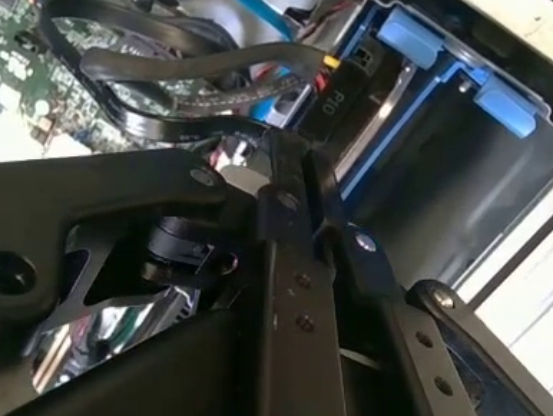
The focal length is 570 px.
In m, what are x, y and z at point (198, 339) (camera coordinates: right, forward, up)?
(-0.011, 0.084, -0.019)

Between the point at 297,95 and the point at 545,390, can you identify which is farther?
the point at 297,95

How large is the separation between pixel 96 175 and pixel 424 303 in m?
0.067

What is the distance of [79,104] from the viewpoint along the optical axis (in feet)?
1.044

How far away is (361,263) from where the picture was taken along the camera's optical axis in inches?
4.56

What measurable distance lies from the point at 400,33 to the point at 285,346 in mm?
95

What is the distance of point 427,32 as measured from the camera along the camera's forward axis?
14.6 cm

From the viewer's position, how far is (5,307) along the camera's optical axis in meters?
0.068

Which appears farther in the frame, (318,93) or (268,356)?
(318,93)

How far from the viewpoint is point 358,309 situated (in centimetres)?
10.5

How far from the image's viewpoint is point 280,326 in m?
0.082

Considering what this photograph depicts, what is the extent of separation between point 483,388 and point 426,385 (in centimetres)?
2.7

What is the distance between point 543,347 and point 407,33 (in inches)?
10.93

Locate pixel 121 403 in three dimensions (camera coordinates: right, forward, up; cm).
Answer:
(-1.9, 6.8, -2.3)

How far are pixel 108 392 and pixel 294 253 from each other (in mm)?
42

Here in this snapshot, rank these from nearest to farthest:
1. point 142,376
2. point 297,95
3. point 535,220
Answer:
1. point 142,376
2. point 535,220
3. point 297,95

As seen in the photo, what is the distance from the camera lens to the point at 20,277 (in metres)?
0.075

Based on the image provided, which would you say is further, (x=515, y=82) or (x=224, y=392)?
(x=515, y=82)

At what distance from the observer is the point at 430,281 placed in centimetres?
12.1

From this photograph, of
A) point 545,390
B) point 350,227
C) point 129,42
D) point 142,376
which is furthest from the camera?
point 129,42

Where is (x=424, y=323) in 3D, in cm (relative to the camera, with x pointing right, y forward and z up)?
(2.6, 10.0, -2.0)

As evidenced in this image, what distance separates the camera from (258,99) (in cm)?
17.3

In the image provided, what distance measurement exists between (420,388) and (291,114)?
10.8 centimetres
